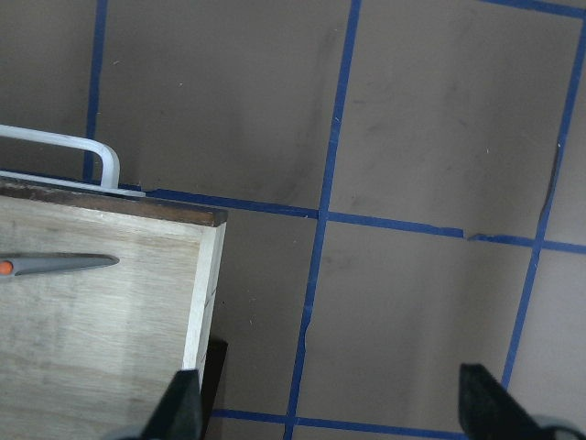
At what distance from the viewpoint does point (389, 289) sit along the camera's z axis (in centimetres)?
46.5

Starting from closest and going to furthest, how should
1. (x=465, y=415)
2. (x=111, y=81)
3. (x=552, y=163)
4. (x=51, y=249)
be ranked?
1. (x=465, y=415)
2. (x=51, y=249)
3. (x=111, y=81)
4. (x=552, y=163)

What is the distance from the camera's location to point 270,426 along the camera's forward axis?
0.485 m

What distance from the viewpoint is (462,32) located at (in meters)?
0.423

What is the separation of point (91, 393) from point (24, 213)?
150 millimetres

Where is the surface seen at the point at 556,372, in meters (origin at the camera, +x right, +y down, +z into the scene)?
(0.302, 0.174, 0.488)

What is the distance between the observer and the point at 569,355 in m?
0.485

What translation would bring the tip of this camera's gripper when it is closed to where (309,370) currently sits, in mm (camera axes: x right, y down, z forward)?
(5, 109, 316)

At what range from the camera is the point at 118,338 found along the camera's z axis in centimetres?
33.3

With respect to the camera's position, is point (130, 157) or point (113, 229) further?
point (130, 157)

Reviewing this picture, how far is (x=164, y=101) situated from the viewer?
1.392ft

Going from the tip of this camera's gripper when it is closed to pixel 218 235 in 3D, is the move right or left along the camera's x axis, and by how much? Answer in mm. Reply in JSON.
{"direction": "left", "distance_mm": 66}

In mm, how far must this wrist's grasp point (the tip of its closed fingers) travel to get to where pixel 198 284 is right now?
147

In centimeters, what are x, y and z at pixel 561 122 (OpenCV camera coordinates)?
(27.9, -10.4, 44.2)

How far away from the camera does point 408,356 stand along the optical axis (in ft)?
1.568

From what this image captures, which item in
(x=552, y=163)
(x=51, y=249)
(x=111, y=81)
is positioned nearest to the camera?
(x=51, y=249)

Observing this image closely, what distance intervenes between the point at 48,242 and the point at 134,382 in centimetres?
12.8

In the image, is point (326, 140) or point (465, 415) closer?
point (465, 415)

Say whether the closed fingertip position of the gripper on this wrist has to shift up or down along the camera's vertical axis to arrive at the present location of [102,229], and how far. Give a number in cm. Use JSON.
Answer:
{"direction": "up", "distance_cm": 5.2}

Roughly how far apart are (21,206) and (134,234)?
87 millimetres

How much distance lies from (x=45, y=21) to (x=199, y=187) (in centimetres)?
21.5

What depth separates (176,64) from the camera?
419 mm

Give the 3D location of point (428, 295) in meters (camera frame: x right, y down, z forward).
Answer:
(0.147, 0.081, 0.467)

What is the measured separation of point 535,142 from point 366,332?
0.884 feet

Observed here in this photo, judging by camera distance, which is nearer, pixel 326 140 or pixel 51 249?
pixel 51 249

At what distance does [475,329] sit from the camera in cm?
47.6

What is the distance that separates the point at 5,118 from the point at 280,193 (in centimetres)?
28.5
